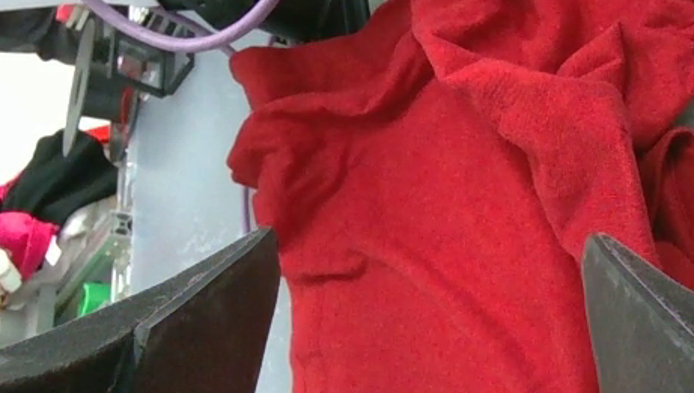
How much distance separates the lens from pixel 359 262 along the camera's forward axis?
0.420 metres

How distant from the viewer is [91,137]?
1.075 meters

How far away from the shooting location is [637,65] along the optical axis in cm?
25.2

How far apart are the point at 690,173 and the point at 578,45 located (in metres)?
0.086

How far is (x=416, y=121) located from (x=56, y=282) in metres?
0.777

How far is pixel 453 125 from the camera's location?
0.373 m

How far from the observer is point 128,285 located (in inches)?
33.24

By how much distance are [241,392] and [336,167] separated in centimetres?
32.2

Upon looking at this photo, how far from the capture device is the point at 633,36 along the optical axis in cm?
25.5

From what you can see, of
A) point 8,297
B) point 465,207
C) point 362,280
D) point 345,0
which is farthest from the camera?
point 8,297

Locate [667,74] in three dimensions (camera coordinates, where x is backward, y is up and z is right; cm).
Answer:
(-24.3, 4.9, 12.8)

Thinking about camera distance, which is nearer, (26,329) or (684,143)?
(684,143)

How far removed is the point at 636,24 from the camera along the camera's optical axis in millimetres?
263

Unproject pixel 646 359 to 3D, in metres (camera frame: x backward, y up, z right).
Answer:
(-0.094, -0.025, 0.045)

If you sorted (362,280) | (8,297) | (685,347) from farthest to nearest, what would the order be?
1. (8,297)
2. (362,280)
3. (685,347)

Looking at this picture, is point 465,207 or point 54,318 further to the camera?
point 54,318

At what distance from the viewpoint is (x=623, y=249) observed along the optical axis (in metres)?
0.122

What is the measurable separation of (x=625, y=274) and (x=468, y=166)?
251 millimetres

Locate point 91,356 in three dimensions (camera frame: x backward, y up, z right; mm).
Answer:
(-84, -19, -30)

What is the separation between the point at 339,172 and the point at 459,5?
0.544ft

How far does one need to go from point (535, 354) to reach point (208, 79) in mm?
548

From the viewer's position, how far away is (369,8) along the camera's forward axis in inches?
19.10

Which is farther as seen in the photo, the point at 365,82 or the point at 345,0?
the point at 345,0
